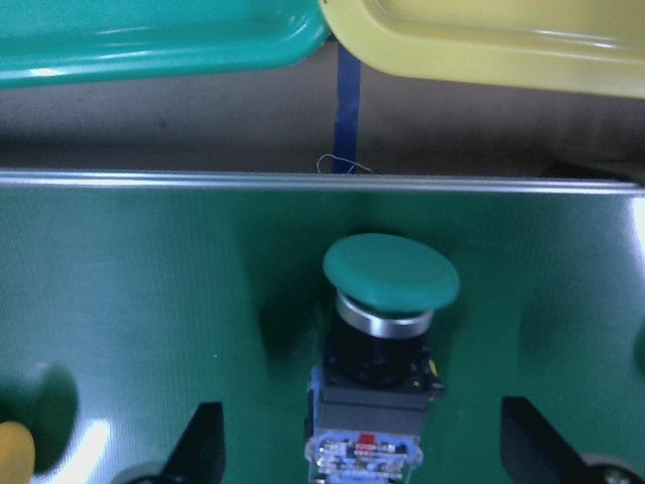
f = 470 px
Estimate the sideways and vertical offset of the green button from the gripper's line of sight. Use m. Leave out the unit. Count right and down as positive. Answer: (+0.008, -0.051)
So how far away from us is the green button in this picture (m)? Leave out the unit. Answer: 0.139
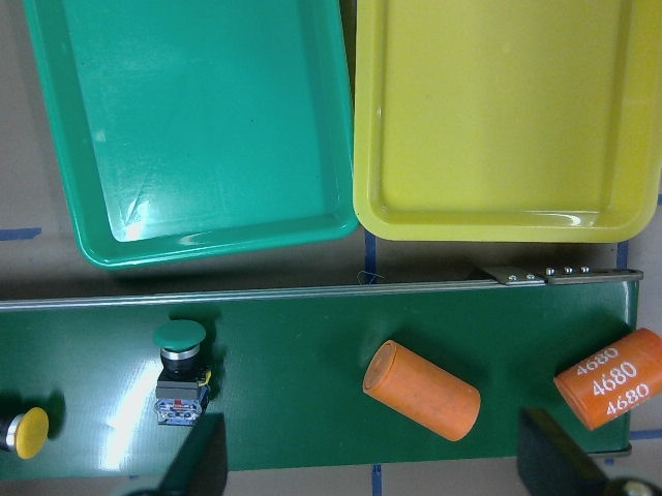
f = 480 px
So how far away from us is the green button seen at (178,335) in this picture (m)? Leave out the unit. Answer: 0.372
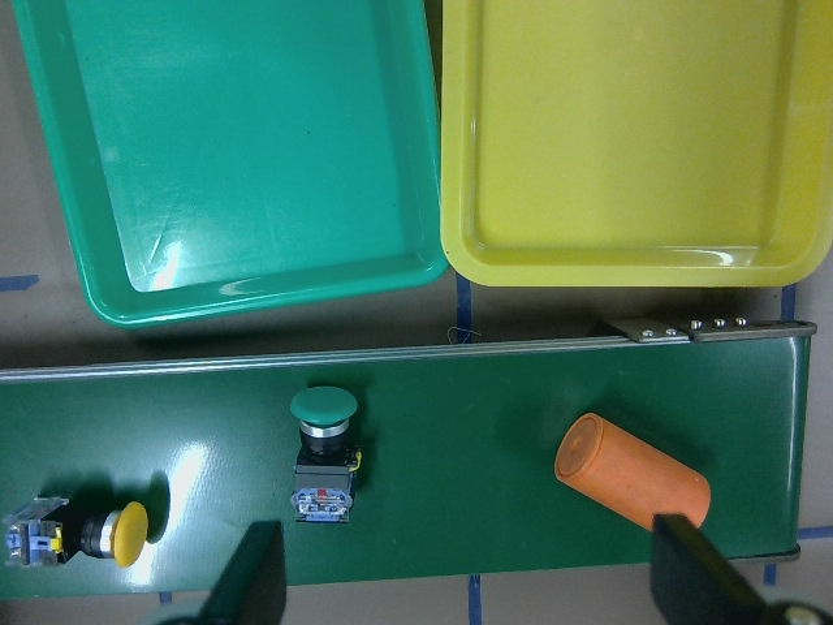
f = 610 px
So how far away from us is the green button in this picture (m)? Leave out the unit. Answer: 0.361
